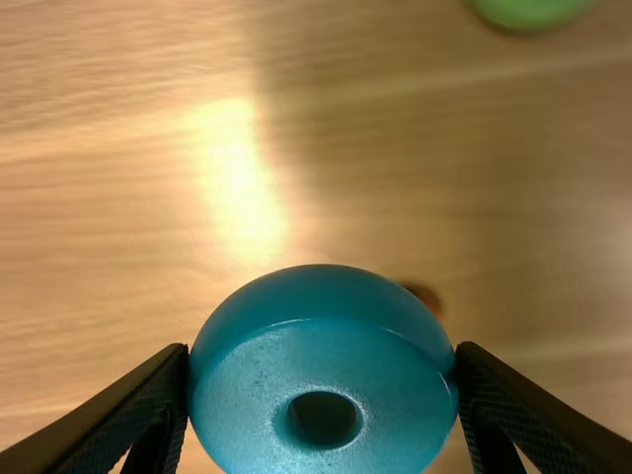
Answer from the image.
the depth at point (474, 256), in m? 0.201 m
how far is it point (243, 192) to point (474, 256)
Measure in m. 0.122 m
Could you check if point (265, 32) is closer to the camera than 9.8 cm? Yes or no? no
